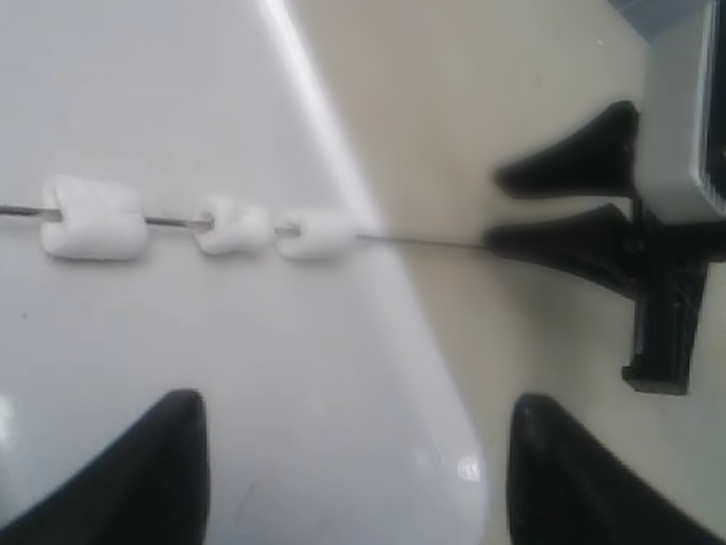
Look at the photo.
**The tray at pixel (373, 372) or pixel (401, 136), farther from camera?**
pixel (401, 136)

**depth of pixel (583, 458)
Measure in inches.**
3.8

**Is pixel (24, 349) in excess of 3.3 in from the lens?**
yes

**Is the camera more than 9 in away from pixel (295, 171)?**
yes

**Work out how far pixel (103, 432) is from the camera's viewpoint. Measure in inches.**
7.9

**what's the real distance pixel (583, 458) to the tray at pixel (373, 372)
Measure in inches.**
7.8

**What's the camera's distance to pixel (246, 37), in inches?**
11.5

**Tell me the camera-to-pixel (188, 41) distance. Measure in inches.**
10.5

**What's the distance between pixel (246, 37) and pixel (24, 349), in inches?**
6.0

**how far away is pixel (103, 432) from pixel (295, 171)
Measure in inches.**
5.0

